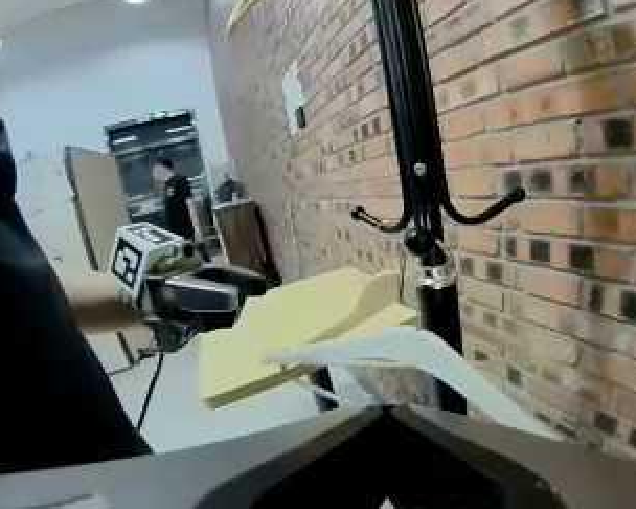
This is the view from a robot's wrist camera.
Does the camera see pixel [124, 373] at a greater distance than the rack at [398, 38]? Answer: yes
Depth reading at pixel [114, 65]? In m, please. Leave out the unit. Answer: 4.81
Of pixel [300, 95] and pixel [132, 208], which sits deeper in the scene? Answer: pixel [132, 208]
Find the distance between the rack at [398, 38] and pixel [132, 208]. In m, please. Leave out the unit. Answer: 6.09
Distance of pixel [264, 220] from camera < 2 m? Answer: no
